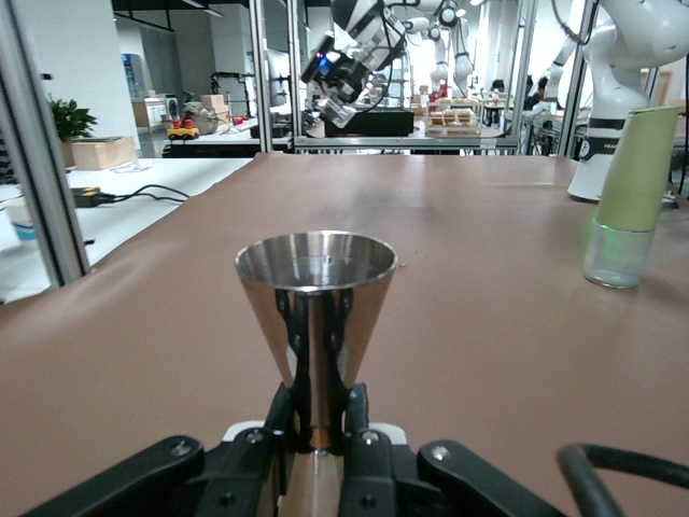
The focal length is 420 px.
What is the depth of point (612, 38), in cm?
88.2
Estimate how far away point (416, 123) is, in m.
2.681
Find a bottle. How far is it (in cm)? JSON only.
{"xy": [634, 183], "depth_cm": 52.5}
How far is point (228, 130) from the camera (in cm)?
261.6
